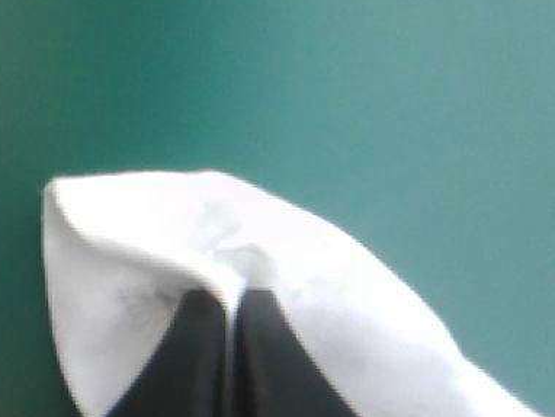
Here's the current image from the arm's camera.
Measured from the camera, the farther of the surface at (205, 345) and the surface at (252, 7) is the surface at (252, 7).
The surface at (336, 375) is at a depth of 5 in.
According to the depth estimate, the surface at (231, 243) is 5 in from the camera.
